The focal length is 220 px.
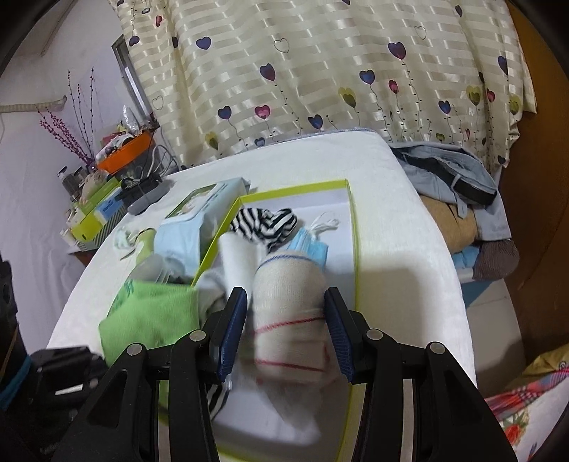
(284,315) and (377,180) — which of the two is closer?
(284,315)

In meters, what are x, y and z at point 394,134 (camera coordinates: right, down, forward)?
(0.364, -0.341, 0.593)

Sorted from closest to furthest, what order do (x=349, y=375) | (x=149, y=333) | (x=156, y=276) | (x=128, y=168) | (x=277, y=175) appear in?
1. (x=349, y=375)
2. (x=149, y=333)
3. (x=156, y=276)
4. (x=277, y=175)
5. (x=128, y=168)

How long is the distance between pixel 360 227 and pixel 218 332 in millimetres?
197

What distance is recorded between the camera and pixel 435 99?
0.467 meters

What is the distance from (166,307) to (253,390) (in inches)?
3.74

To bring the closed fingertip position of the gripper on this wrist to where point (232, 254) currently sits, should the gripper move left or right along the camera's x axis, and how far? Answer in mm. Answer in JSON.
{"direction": "left", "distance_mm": 44}

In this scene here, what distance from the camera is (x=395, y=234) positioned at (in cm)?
21.0

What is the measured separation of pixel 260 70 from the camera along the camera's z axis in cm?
54.9

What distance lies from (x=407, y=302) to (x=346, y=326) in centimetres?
10.4

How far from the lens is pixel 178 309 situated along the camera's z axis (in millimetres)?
112

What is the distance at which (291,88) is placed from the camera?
1.756 feet

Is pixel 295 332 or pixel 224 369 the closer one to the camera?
pixel 224 369

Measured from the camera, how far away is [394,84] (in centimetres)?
49.2

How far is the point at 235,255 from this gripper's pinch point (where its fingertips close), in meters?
0.073

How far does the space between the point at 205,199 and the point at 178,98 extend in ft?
1.835

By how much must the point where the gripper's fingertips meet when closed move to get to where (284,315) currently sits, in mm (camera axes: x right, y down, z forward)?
(0, 3, -20)

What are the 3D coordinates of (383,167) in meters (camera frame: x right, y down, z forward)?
(0.159, -0.112, 0.308)

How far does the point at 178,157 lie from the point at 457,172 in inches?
32.93

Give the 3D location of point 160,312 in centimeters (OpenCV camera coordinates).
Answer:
(-7.0, 4.2, 10.5)

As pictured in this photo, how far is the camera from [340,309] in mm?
97

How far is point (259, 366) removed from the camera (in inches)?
3.90

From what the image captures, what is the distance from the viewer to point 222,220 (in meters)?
0.263

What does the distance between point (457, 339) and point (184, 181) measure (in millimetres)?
652

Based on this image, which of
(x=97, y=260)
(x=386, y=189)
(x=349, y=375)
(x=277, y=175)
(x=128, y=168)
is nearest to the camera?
(x=349, y=375)

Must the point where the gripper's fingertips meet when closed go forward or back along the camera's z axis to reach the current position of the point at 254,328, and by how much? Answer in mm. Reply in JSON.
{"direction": "back", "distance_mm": 20}

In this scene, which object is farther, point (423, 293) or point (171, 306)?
point (423, 293)
